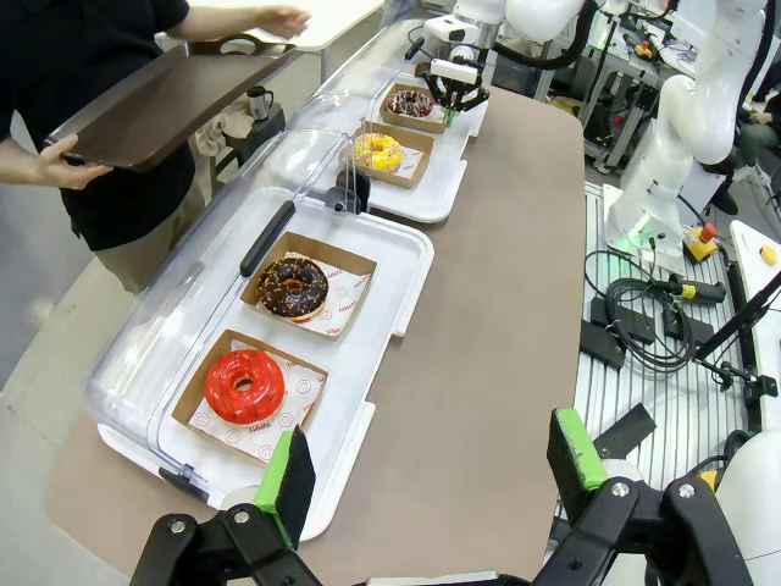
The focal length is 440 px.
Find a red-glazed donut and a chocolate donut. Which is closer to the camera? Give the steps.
Red-glazed donut: at (239, 369), depth ≈ 48.7 cm
Chocolate donut: at (294, 286), depth ≈ 57.0 cm
Compare the depths: 48.7 < 57.0
Answer: red-glazed donut
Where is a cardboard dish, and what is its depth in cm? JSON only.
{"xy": [348, 271], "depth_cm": 61.5}
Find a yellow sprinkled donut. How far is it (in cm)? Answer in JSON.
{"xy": [378, 151], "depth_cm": 74.9}
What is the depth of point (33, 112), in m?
0.462
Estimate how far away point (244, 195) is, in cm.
46.7
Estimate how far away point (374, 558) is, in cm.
42.0
